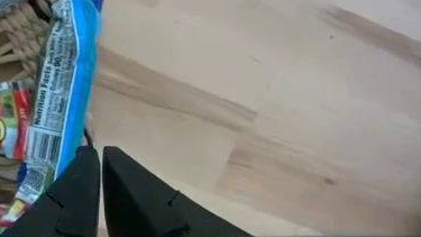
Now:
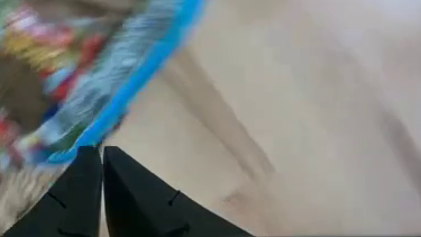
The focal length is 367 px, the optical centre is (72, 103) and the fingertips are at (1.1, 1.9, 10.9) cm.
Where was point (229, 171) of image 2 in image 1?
[216, 138]
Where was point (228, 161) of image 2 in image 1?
[212, 129]
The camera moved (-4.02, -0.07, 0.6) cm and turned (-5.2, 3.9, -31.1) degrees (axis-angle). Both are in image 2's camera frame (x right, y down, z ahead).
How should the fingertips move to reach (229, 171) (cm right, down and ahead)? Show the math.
Match in image 1: (216, 138)
Lens distortion: small
With the camera's turn undone = (216, 138) rotated by (5.2, -3.9, 31.1) degrees = (159, 166)
Shift in x = 159 - 229 = -70 px
Pixels from centre = 159 - 72 = 87 px
Depth = (focal length * move right - pixels from centre * move ahead) / shift = (367 * (-4.02) - 87 * 0.6) / (-70) = (-1475.34 - 52.2) / (-70) = -1527.54 / (-70) = 21.8 cm
Right of the camera = (x - centre x) * depth / focal length = (229 - 72) * 21.8 / 367 = 9.3 cm
Down from the camera = (y - centre y) * depth / focal length = (171 - 103) * 21.8 / 367 = 4.0 cm
Offset = (right, down, depth) - fingertips = (9.3, 4.0, 21.8) - (1.1, 1.9, 10.9) = (8.2, 2.1, 10.9) cm
Between the fingers? no
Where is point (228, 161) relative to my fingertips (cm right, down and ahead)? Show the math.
Match in image 1: (212, 129)
Lens distortion: small
With the camera's turn undone = (212, 129) rotated by (5.2, -3.9, 31.1) degrees = (160, 157)
Shift in x = 160 - 228 = -68 px
Pixels from centre = 160 - 72 = 88 px
Depth = (focal length * move right - pixels from centre * move ahead) / shift = (367 * (-4.02) - 88 * 0.6) / (-68) = (-1475.34 - 52.8) / (-68) = -1528.14 / (-68) = 22.5 cm
Right of the camera = (x - centre x) * depth / focal length = (228 - 72) * 22.5 / 367 = 9.6 cm
Down from the camera = (y - centre y) * depth / focal length = (161 - 103) * 22.5 / 367 = 3.6 cm
Offset = (right, down, depth) - fingertips = (9.6, 3.6, 22.5) - (1.1, 1.9, 10.9) = (8.5, 1.7, 11.6) cm
Between the fingers? no
